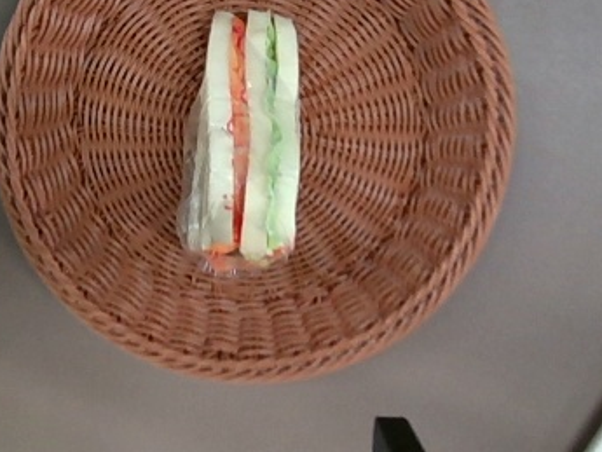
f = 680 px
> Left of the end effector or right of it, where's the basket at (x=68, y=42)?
left
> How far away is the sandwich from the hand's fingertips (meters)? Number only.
0.202
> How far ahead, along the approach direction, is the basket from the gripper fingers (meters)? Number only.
0.258
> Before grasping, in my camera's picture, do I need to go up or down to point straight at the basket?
up
